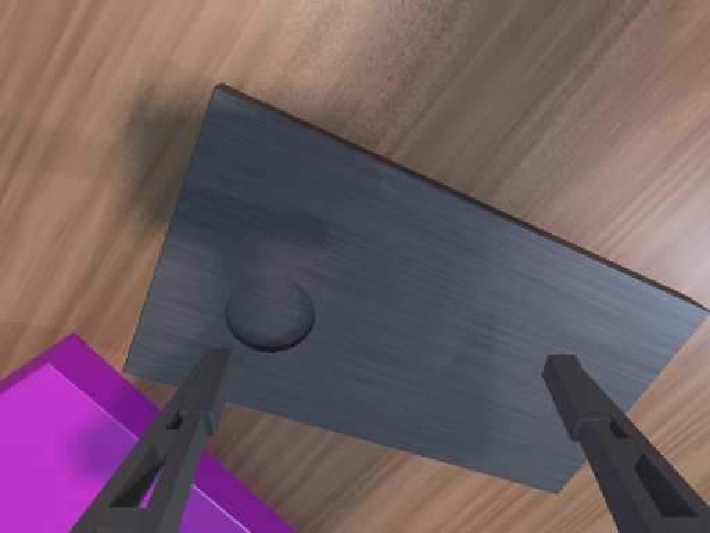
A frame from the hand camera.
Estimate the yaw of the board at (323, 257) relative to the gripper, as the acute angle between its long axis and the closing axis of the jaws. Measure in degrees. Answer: ~24°
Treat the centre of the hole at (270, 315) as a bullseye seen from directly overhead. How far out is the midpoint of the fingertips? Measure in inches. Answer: ~1.3 inches
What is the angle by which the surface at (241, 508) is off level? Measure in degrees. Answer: ~90°
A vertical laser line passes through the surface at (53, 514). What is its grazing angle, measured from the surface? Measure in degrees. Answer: ~90°
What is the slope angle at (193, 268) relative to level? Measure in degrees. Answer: ~0°
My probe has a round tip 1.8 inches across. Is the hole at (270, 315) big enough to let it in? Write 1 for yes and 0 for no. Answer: 0
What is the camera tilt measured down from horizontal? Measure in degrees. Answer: ~65°
